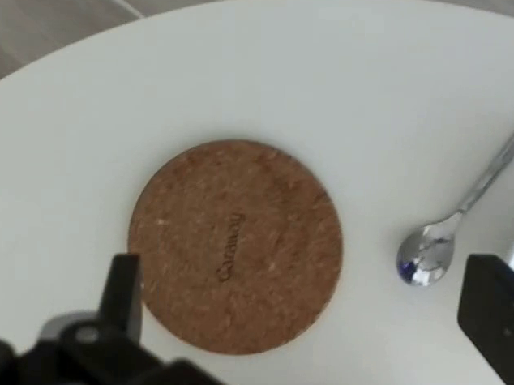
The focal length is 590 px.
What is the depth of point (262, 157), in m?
0.501
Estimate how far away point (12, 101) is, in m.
0.555
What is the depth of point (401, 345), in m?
0.482
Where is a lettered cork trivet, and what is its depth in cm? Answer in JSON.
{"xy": [235, 227], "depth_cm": 50.3}
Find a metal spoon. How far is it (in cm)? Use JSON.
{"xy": [426, 250], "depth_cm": 46.6}
